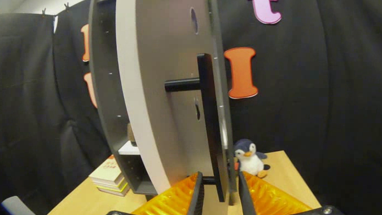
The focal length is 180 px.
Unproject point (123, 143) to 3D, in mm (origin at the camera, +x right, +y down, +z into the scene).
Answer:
(-241, 143, 591)

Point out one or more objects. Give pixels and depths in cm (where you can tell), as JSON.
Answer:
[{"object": "wooden table", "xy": [293, 183], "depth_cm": 54.7}, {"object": "white shelf", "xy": [129, 149], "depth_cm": 54.8}, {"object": "black vertical bar handle", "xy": [209, 114]}, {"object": "small penguin plush", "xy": [250, 157], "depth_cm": 64.3}, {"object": "grey shoe cabinet", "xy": [107, 76], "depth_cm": 54.5}]

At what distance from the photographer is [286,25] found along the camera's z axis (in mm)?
764

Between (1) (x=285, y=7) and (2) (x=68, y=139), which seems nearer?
(1) (x=285, y=7)

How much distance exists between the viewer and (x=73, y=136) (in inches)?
43.76

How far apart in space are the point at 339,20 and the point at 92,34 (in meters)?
1.157

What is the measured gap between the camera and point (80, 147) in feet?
3.736

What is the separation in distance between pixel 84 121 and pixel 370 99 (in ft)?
5.590

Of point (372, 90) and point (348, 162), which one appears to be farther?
point (348, 162)

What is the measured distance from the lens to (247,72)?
2.771 feet

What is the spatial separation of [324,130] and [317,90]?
11.48 inches

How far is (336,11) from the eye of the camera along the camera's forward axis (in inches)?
24.17

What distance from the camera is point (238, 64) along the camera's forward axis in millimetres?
839

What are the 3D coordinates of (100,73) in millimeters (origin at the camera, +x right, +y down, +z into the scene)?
(-289, -117, 508)

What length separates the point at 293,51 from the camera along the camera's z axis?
790mm

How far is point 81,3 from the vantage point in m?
0.892

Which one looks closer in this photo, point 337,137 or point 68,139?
point 337,137

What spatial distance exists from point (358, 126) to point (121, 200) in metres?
1.243
